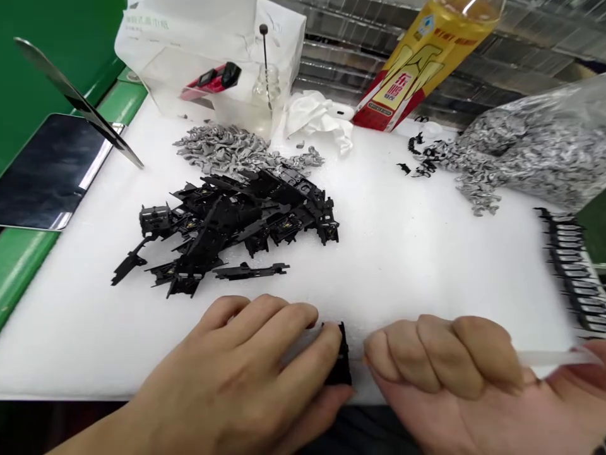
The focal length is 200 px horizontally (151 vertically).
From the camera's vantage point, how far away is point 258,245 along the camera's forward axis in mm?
174

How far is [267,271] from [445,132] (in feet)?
1.324

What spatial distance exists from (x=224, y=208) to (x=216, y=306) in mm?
94

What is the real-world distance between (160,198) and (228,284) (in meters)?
0.124

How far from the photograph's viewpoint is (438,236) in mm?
245

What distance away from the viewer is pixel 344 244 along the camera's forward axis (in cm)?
21.1

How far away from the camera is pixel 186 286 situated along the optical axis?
0.490 ft

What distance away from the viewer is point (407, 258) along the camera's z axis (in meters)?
0.224

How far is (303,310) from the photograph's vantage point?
0.427 feet

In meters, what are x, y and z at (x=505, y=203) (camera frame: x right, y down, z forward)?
(0.261, -0.041, 0.289)

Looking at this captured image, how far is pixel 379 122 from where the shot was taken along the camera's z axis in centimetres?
27.5

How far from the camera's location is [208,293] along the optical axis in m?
0.160

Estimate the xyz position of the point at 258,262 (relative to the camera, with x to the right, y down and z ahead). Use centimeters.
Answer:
(-4.2, 4.3, 18.2)

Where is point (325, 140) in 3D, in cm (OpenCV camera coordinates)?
(2.6, -14.1, 25.1)

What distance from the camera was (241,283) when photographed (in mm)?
169

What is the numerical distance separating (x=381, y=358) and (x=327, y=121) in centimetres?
29.2

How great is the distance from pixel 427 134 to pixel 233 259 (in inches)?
14.95

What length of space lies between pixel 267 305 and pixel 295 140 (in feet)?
0.769
